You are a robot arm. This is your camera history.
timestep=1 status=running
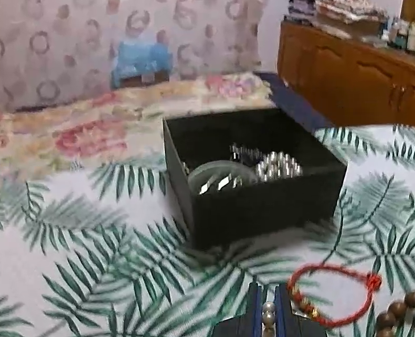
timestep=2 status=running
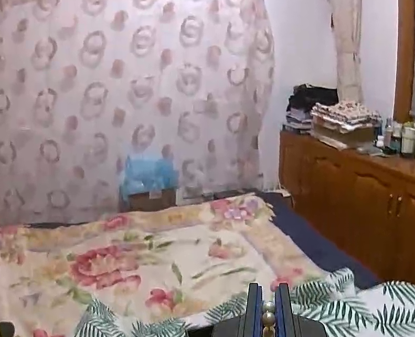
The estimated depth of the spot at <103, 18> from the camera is one thousand eight hundred thirty-three millimetres.
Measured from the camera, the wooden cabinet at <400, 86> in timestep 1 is one thousand two hundred seventy-five millimetres away.
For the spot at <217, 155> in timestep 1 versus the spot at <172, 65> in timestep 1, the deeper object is the spot at <172, 65> in timestep 1.
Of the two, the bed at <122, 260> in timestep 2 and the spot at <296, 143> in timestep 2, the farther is the spot at <296, 143> in timestep 2.
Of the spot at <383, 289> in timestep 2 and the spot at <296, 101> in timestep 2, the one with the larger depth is the spot at <296, 101> in timestep 2.
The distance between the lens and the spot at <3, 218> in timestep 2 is one thousand eight hundred seventy-five millimetres.
